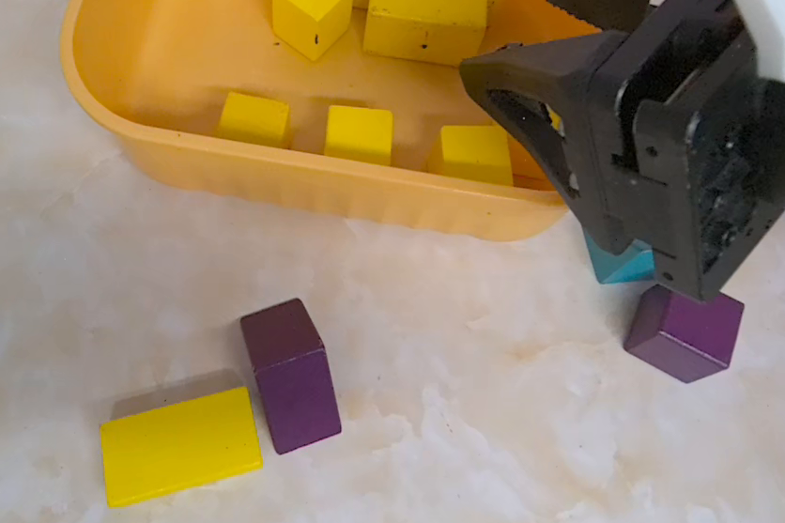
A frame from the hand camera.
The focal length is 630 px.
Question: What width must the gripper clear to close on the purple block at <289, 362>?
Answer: 2.8 cm

